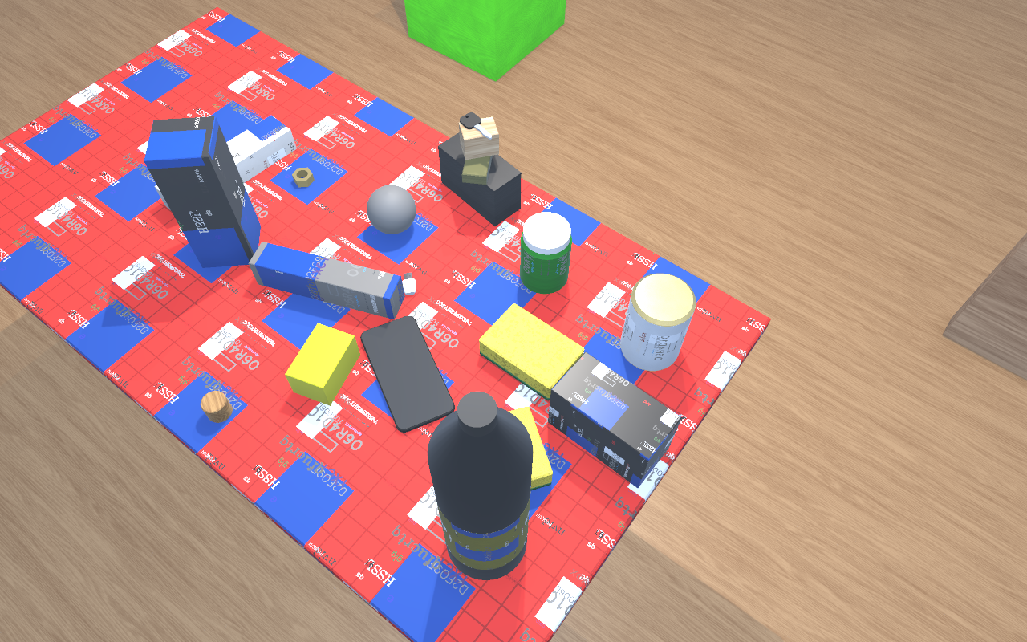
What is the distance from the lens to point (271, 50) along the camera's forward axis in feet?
4.188

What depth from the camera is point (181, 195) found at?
35.78 inches

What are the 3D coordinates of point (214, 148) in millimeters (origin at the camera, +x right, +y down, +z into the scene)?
(-348, -202, 887)

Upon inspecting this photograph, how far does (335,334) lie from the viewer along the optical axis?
91.5cm

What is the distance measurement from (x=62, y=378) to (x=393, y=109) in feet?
3.326

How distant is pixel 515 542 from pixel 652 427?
0.635 ft

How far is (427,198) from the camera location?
1097 mm

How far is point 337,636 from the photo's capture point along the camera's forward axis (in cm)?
136.3

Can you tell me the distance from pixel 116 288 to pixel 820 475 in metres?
1.310

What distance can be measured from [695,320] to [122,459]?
3.956 ft

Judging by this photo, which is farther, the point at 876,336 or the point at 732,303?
the point at 876,336

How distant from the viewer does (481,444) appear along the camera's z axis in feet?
1.904

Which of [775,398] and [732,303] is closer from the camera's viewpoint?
[732,303]

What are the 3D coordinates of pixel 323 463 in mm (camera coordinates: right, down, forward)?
(-218, 163, 873)

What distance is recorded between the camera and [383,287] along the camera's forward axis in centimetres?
95.2

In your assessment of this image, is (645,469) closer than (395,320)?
Yes

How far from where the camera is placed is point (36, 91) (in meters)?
2.154

